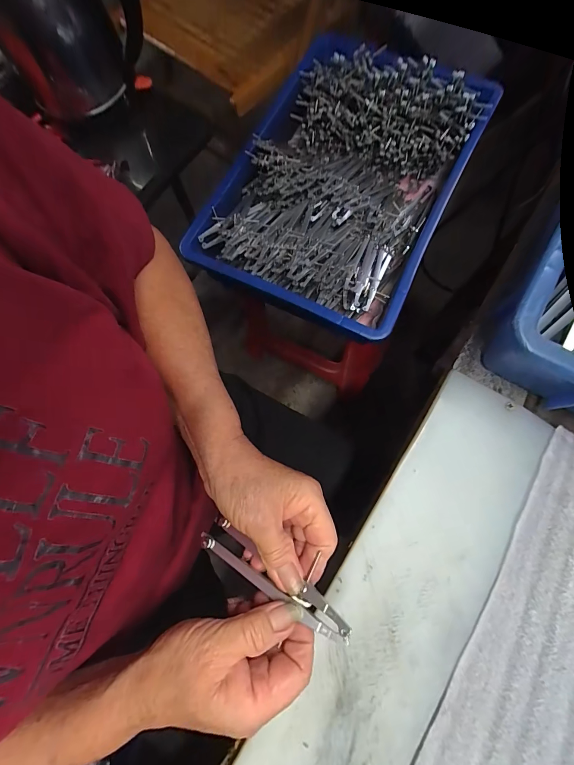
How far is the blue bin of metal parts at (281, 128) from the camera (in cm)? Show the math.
Edges: (473, 77), (350, 338)
Actual span ≈ 38.5 cm
Span in pixels = √((473 - 350)² + (338 - 77)²) = 289 px
Focal length ≈ 330 px
Distance from the camera = focal length × actual span / span in pixels = 330 × 38.5 / 289 = 44.0 cm
